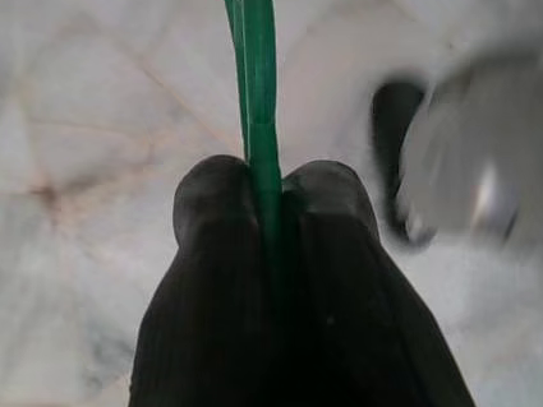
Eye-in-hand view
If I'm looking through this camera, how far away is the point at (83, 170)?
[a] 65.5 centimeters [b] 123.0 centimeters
a
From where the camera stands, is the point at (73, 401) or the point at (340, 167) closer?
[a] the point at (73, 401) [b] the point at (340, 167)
b
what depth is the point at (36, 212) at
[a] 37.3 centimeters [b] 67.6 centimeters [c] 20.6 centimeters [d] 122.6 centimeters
b
